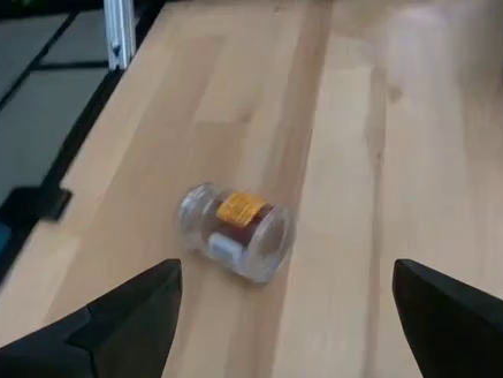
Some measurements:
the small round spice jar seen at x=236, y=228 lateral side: Left
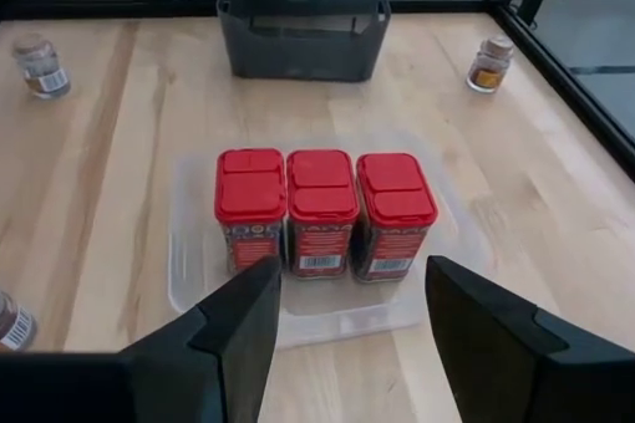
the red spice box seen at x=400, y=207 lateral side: Right
